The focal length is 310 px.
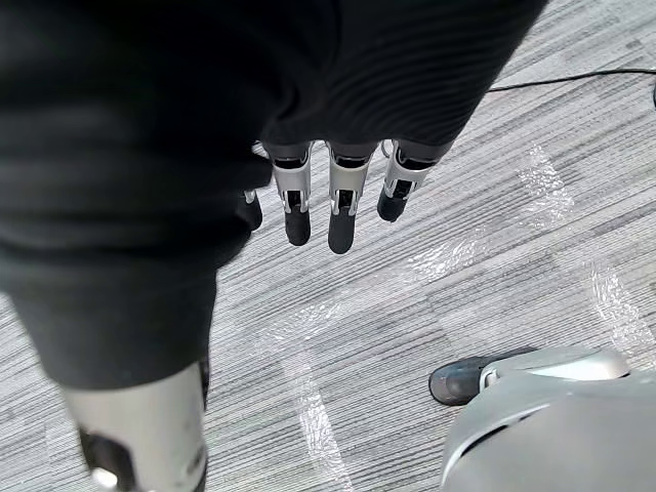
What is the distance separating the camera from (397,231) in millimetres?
605

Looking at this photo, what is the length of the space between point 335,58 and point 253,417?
66.6 centimetres

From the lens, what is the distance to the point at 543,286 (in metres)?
0.52

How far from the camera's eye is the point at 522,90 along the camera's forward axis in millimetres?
608

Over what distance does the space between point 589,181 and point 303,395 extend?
0.64 metres

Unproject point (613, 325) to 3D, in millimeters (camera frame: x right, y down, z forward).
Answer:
(462, 105, 479)

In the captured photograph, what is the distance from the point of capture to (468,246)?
1.857 ft

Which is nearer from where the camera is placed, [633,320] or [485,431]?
[485,431]

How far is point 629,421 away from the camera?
0.15 metres

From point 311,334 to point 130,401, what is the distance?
568 mm

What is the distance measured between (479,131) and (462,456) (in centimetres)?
60.3

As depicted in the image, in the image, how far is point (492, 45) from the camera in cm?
6.0

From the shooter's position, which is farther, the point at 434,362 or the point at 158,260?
the point at 434,362

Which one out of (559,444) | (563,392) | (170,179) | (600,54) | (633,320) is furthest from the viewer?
(600,54)

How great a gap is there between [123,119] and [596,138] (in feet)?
2.48

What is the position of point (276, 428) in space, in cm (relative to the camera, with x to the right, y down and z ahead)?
(-7.9, 32.4, 59.1)

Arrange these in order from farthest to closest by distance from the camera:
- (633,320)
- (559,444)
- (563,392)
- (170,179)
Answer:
(633,320) → (563,392) → (559,444) → (170,179)

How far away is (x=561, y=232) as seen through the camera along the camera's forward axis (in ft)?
1.74

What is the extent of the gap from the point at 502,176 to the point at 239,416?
2.252 ft

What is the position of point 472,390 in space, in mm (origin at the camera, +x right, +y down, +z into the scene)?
(238, 204, 480)

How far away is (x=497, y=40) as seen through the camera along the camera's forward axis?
0.06m

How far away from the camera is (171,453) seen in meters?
0.06

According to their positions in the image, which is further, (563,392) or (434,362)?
(434,362)
